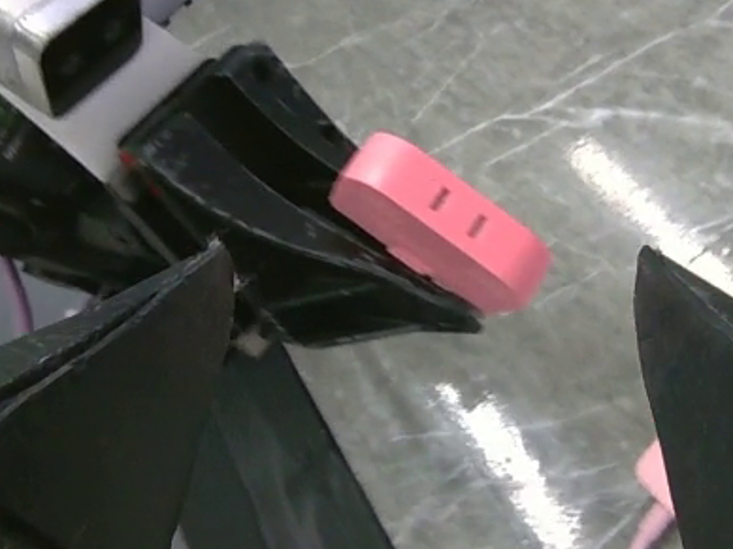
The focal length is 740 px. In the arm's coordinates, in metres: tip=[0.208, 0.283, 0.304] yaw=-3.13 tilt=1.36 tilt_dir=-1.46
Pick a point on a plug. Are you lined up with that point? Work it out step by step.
Plug: pixel (441, 219)
Spot straight below the gripper: (673, 444)
Error right in the picture ~ -0.016 m
Error up in the picture ~ 0.029 m
Picture right, in the arm's axes = (cos(yaw), sin(yaw)) = (cos(-3.13), sin(-3.13)) = (-1.000, -0.012)
Picture up, in the arm's axes = (-sin(yaw), cos(yaw)) = (0.012, -1.000)
Move = error right * picture right + error up * picture up = -0.016 * (-1.000, -0.012) + 0.029 * (0.012, -1.000) = (0.016, -0.029) m
Target = tip + move = (0.208, 0.283) + (0.016, -0.029) = (0.224, 0.254) m
Distance to move = sqrt(0.016**2 + (-0.029)**2) = 0.033 m
Lined up (within 0.02 m)? 0.033 >= 0.02, so no
